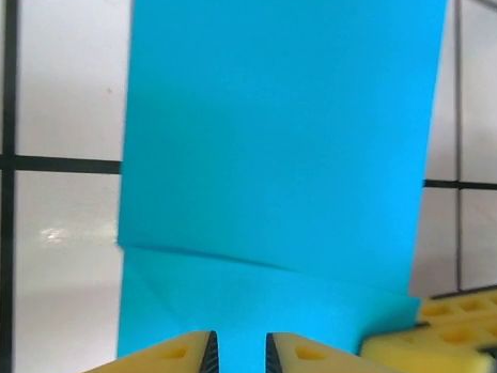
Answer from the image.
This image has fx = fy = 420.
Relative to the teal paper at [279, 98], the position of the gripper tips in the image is lower.
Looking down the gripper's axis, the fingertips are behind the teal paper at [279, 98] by 0.07 metres.
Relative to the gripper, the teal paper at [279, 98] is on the right.
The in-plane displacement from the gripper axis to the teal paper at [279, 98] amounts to 0.01 metres right and 0.04 metres up.
